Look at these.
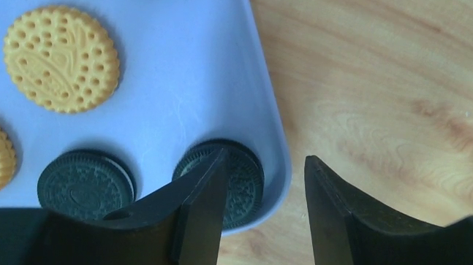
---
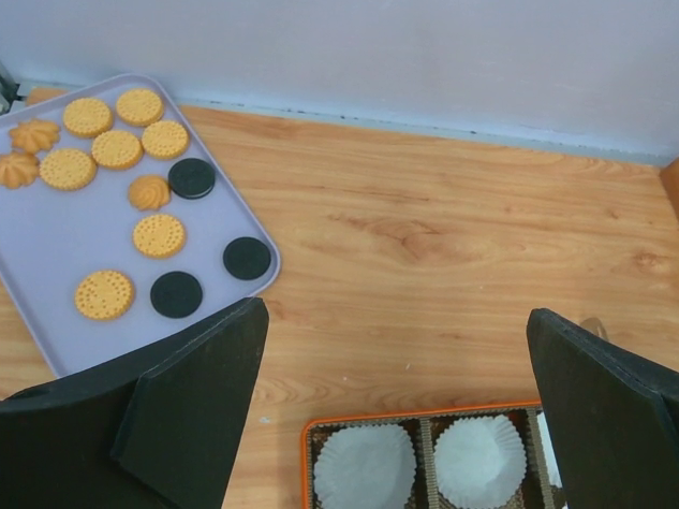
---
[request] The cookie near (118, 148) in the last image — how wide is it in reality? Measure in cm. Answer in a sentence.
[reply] It measures about 5.1 cm.
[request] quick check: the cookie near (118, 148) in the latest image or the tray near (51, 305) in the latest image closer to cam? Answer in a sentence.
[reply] That would be the tray.
